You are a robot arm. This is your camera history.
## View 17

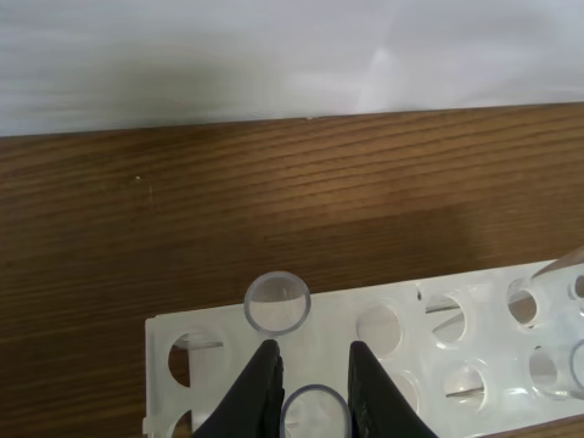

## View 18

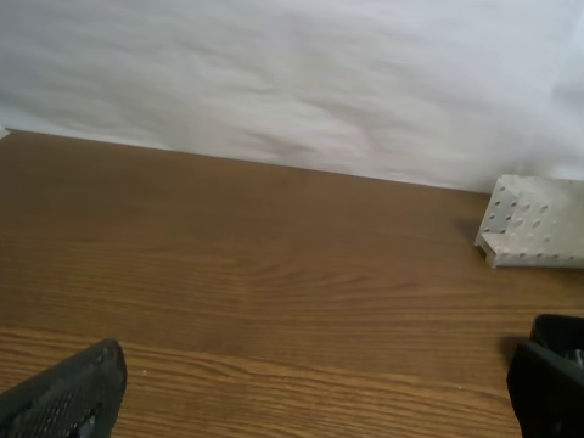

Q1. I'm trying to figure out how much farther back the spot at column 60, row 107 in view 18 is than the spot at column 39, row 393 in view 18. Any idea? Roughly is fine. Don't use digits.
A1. Fifty-seven centimetres.

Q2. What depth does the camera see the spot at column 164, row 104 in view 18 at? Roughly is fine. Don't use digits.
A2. Sixty-one centimetres.

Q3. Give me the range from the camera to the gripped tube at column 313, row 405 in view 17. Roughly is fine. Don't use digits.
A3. Twelve centimetres.

